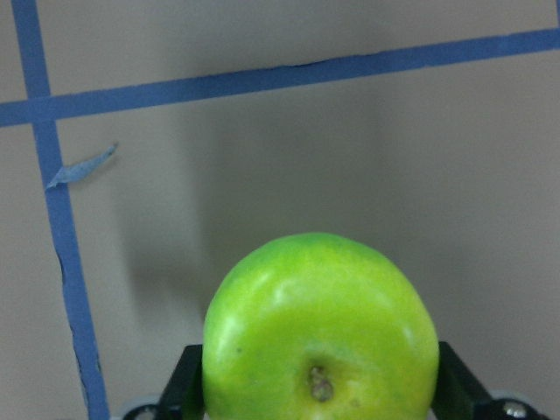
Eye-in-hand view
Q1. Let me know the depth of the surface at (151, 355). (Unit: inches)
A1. 7.2 inches

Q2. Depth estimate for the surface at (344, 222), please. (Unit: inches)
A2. 7.4 inches

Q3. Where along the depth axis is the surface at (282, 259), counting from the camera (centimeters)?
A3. 14.1 centimeters

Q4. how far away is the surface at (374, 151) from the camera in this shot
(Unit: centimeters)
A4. 18.8 centimeters

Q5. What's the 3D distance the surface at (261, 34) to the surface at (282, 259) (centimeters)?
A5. 10.4 centimeters

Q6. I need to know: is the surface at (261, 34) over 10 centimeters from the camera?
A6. yes

